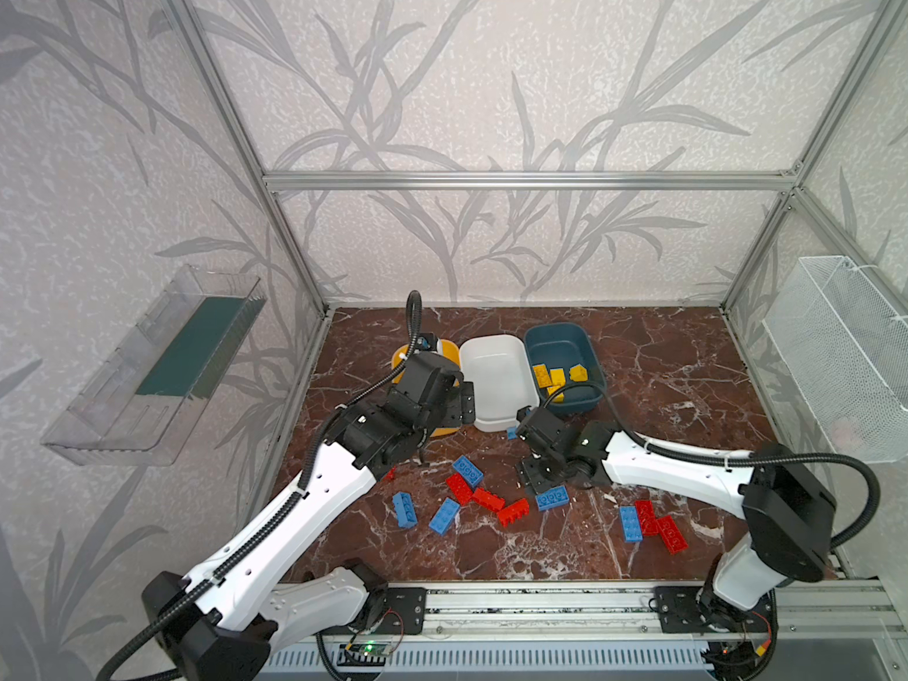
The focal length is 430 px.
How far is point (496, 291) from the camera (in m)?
1.233
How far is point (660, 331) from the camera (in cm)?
117.7
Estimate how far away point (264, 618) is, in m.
0.469
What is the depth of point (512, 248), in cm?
113.0
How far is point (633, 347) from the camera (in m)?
1.139
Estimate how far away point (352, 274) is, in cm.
118.6
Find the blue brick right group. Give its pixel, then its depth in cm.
(630, 521), 83.9 cm
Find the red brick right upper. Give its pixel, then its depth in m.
(648, 516), 0.840 m
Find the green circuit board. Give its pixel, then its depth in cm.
(372, 653), 71.1 cm
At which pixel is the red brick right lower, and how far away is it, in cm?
(673, 539), 81.3 cm
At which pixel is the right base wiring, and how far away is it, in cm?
(743, 658), 71.7 cm
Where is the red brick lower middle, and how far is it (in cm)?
(513, 513), 83.6 cm
